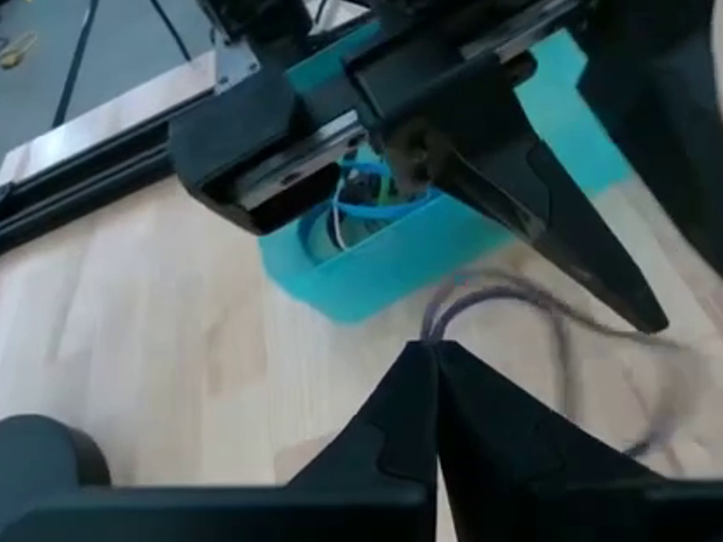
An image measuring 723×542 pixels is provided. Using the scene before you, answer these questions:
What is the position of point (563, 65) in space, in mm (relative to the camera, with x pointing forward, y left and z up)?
(385, -141, 143)

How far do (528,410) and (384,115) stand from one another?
0.238 feet

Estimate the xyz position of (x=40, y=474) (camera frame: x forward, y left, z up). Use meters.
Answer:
(0.338, 0.189, -0.120)

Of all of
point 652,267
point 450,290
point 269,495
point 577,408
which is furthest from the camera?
point 450,290

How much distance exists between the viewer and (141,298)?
432 mm

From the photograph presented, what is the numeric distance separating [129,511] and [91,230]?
0.530 m

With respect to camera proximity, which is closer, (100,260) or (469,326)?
(469,326)

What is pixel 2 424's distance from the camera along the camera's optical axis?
1.230ft

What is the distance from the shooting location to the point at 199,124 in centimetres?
12.7

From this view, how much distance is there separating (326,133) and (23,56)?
398.6 cm

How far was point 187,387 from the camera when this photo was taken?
1.204ft

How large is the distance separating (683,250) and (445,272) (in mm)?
127

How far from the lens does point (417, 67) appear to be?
0.419ft

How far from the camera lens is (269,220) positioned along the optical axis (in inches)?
6.72

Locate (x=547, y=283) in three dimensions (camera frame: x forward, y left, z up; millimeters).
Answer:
(307, -102, -7)

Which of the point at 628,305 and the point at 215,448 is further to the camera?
the point at 215,448

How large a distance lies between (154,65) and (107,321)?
8.157 feet

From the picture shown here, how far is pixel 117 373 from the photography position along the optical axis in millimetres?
399

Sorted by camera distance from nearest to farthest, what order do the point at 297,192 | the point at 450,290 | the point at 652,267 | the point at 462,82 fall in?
the point at 462,82, the point at 297,192, the point at 652,267, the point at 450,290

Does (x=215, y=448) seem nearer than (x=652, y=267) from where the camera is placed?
No

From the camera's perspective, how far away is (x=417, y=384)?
8.5 centimetres

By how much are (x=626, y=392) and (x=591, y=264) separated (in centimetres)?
16.1

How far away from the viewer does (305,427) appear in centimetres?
31.7
